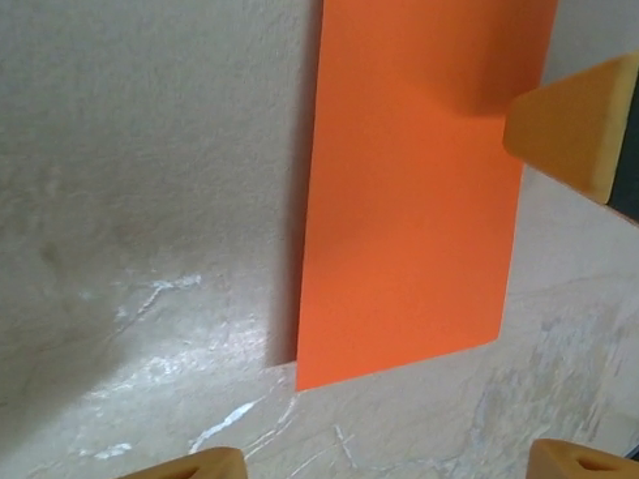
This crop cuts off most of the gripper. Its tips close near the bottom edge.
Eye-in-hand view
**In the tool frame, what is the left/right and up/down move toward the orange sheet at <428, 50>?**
0.013m to the right, 0.067m up

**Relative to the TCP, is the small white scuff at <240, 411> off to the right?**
No

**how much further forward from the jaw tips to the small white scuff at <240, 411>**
0.035m

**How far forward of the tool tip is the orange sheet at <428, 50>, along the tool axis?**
0.089m

